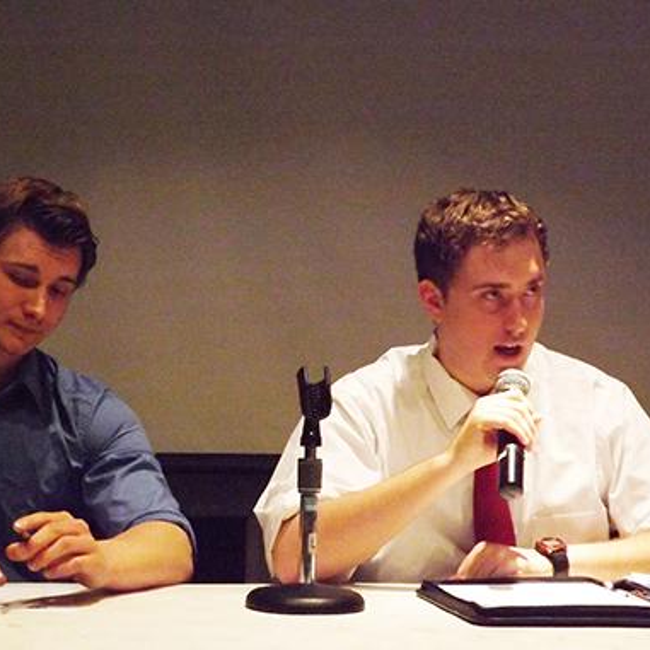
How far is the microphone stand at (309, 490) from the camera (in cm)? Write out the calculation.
Endpoints: (303, 366), (303, 615)
Physical size ≈ 36.4 cm
Size in pixels = 615 − 366 = 249 px
Focal length ≈ 2220 px
Depth = focal length × physical size ÷ size in pixels = 2220 × 36.4 ÷ 249 = 324.5 cm
